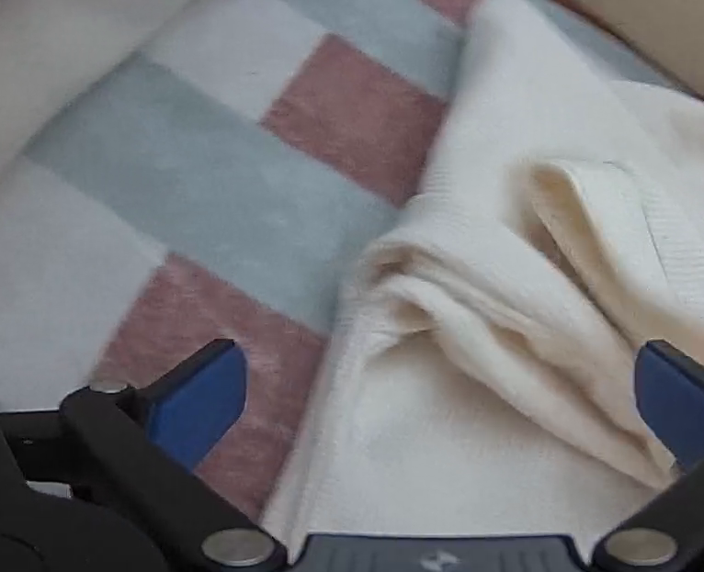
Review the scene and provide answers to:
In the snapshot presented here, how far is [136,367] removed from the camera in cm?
19.5

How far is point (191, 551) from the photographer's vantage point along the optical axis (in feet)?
0.228

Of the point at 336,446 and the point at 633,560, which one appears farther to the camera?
the point at 336,446

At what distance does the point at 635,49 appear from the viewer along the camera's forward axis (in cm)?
40.3

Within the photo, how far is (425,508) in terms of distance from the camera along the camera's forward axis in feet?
0.672

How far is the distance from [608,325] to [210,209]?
0.463 feet

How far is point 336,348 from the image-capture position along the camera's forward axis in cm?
21.9

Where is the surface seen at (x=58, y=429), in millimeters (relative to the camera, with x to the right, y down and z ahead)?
(-45, 22, 96)

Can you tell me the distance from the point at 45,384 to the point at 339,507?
0.090 meters

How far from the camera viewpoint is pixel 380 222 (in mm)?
263

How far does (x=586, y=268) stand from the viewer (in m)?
0.219

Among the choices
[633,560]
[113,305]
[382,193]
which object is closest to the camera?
[633,560]

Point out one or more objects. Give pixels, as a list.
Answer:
- cream garment (574, 247)

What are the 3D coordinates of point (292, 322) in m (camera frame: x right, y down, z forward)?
(-0.019, 0.012, 0.225)

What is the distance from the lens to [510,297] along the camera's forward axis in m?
0.212

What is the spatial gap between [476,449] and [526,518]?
0.095ft

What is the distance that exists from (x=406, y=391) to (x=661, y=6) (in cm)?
30.8
